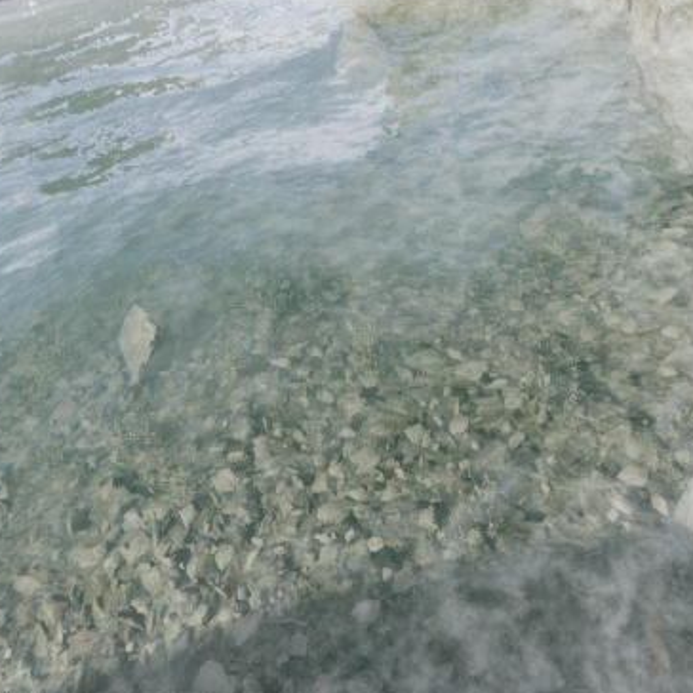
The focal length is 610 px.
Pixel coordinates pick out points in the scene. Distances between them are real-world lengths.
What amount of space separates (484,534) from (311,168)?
22.1 feet

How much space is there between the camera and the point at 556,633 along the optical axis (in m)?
3.16

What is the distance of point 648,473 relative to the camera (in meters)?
3.52

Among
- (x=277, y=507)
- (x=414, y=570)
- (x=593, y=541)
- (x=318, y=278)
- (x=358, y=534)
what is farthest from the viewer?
(x=318, y=278)

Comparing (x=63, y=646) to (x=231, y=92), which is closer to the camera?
(x=63, y=646)

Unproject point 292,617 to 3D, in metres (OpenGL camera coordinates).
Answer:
(-0.30, -1.50, -3.63)

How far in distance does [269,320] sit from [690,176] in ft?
13.4

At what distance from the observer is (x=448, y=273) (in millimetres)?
5767

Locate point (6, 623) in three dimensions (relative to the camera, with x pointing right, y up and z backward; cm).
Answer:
(-218, -175, -423)

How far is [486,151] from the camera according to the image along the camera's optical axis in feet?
26.5

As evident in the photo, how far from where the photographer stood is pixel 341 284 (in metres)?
5.82

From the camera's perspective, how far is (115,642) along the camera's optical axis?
390 centimetres

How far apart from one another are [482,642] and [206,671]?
152 cm

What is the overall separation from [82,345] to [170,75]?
9.28 m

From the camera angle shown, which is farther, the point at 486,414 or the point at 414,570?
the point at 486,414

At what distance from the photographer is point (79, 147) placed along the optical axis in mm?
11167

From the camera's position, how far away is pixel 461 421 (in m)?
4.24

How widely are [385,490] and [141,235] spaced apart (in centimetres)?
517

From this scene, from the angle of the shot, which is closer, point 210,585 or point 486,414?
point 210,585

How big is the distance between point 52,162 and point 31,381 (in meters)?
6.53

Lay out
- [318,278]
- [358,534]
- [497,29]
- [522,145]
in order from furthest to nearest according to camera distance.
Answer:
[497,29]
[522,145]
[318,278]
[358,534]

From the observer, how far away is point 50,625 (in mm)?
4121

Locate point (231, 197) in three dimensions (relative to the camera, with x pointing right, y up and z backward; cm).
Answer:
(-155, 206, -813)
